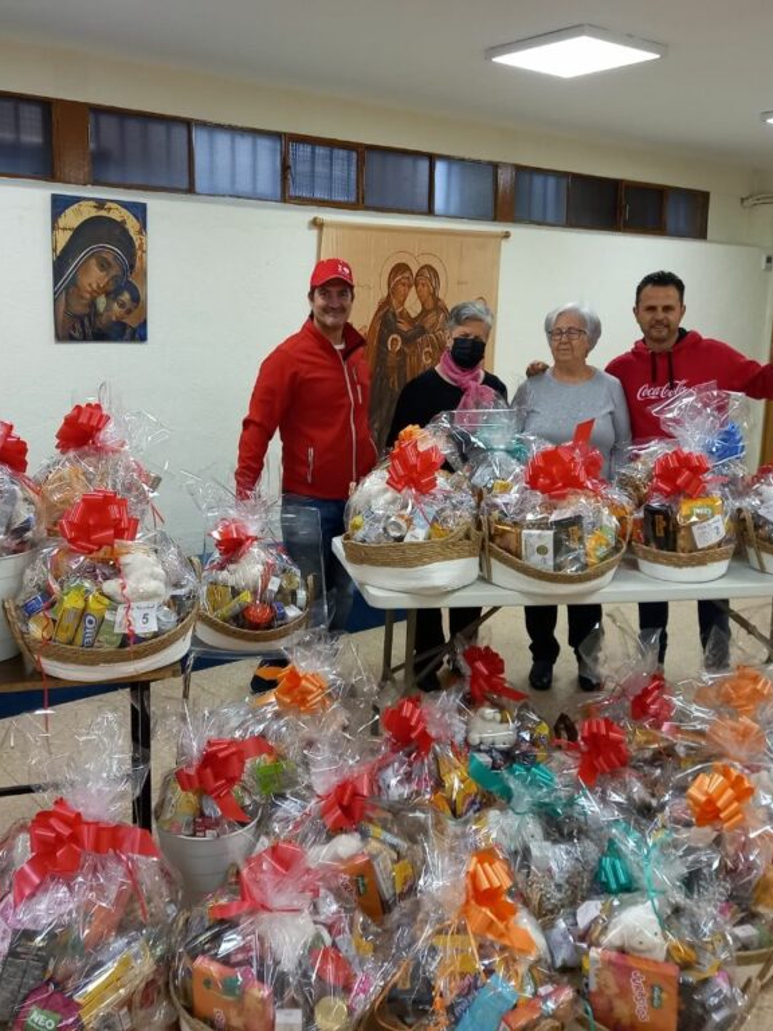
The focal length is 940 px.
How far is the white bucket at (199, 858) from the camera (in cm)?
198.0
